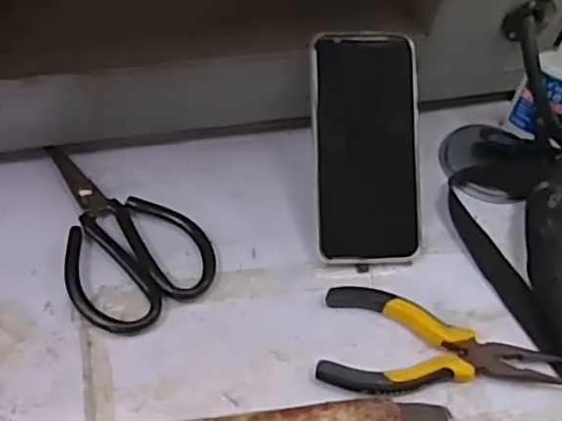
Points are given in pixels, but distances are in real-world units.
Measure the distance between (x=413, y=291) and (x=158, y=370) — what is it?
0.184 m

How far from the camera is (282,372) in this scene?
1.349 feet

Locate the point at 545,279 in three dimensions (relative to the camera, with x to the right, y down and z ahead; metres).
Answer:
(0.183, 0.048, 0.452)

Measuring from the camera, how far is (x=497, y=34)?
1.648 ft

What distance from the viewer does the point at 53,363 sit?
15.85 inches

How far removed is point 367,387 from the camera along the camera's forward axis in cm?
40.2

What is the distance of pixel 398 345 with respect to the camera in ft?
1.418

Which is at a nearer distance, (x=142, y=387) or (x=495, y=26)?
(x=142, y=387)

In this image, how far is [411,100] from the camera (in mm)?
464

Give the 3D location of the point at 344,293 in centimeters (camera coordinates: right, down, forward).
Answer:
(4.3, 5.7, 44.2)

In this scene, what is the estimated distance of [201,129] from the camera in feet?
1.733

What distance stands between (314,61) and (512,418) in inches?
10.68

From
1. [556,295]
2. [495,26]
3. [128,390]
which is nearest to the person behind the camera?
[128,390]

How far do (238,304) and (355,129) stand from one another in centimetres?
15.2

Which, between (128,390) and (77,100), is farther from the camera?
(77,100)

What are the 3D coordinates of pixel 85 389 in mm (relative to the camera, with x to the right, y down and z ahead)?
(-122, 112, 394)

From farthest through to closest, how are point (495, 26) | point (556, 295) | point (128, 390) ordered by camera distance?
point (495, 26), point (556, 295), point (128, 390)

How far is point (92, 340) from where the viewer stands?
0.413 metres

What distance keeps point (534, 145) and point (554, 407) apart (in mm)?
215

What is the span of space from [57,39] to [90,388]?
9.95 inches

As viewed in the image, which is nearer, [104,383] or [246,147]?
[104,383]

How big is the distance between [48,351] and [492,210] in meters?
0.344

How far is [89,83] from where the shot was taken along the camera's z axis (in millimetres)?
478
